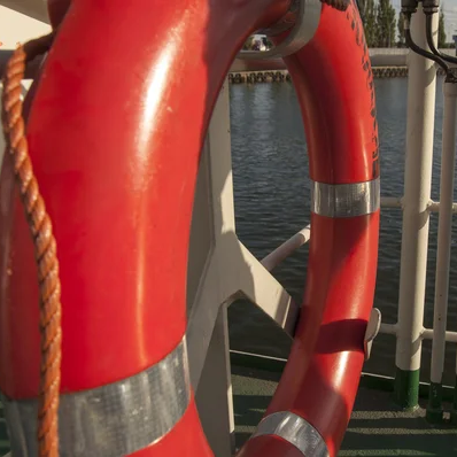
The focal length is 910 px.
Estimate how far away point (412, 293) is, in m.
1.82
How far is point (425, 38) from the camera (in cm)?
166.7
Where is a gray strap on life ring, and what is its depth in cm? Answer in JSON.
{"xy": [346, 199], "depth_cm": 154.0}
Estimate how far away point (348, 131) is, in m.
1.51
